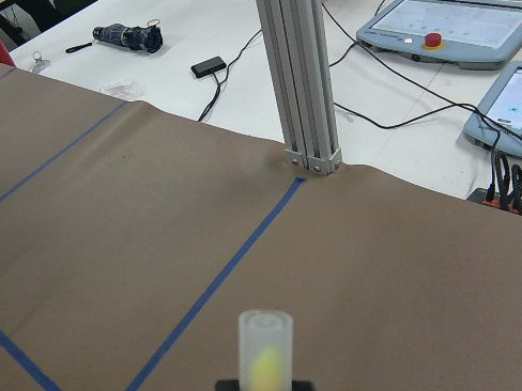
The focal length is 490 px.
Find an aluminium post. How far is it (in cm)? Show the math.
Position in the image: (292, 27)
Edges: (263, 33), (323, 25)
Size in pixels = √((323 − 263)² + (33 − 25)²) = 61 px
Physical size ≈ 6.4 cm
Depth = focal length × physical size ÷ size in pixels = 490 × 6.4 ÷ 61 = 51.4 cm
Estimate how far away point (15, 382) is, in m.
0.498
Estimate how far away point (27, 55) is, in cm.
145.7
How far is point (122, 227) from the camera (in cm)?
63.8
